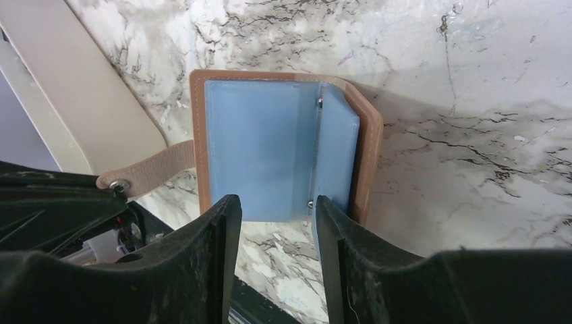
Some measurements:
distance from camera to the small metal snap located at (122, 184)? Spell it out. Sixteen centimetres
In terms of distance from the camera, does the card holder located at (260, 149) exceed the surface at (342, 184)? Yes
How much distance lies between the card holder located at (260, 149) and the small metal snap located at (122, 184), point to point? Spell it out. Eight centimetres
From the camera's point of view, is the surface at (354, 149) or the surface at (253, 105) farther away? The surface at (253, 105)
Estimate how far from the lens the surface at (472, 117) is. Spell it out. Thirteen centimetres
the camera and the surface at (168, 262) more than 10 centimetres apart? No
